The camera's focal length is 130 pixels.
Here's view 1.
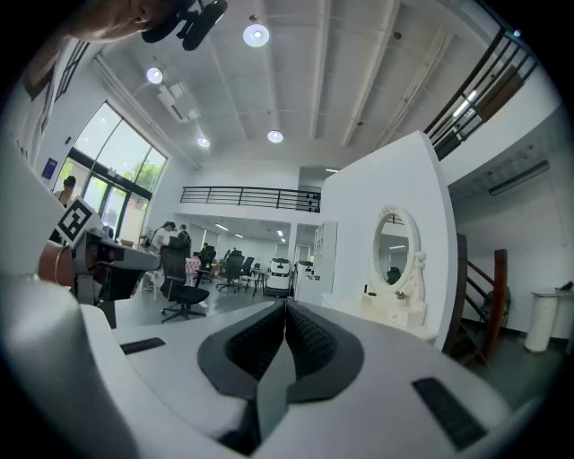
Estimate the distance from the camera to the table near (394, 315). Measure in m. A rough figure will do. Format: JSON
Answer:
{"estimate_m": 0.6}
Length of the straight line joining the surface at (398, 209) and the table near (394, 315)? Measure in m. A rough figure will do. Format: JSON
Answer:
{"estimate_m": 0.7}
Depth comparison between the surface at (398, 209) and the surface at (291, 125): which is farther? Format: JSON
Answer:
{"estimate": "surface at (291, 125)"}
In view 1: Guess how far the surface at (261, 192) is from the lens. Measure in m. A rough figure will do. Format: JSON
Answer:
{"estimate_m": 5.1}
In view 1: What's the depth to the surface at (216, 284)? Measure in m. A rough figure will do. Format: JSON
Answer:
{"estimate_m": 3.7}
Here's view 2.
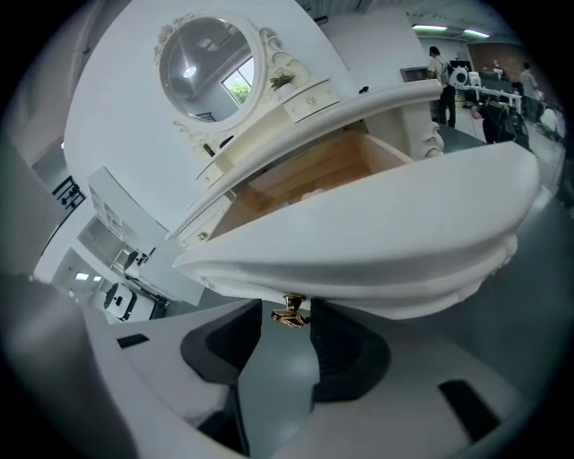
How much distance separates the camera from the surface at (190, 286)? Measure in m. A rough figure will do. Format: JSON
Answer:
{"estimate_m": 1.3}
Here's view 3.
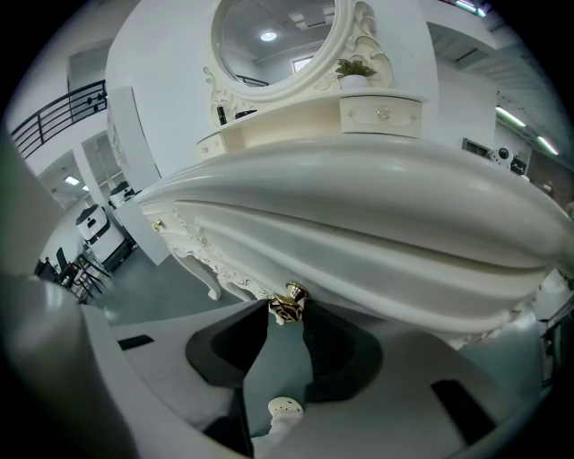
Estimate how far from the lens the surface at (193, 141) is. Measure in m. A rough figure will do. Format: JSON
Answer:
{"estimate_m": 0.6}
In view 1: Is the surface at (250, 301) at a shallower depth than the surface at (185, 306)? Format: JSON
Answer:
{"estimate": false}
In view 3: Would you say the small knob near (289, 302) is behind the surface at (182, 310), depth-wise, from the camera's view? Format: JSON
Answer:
{"estimate": false}
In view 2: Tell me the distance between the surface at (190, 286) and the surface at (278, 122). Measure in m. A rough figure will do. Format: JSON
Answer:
{"estimate_m": 1.8}
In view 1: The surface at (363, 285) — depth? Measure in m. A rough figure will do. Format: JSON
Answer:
{"estimate_m": 1.2}
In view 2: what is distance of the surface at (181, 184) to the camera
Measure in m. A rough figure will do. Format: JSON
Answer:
{"estimate_m": 0.8}
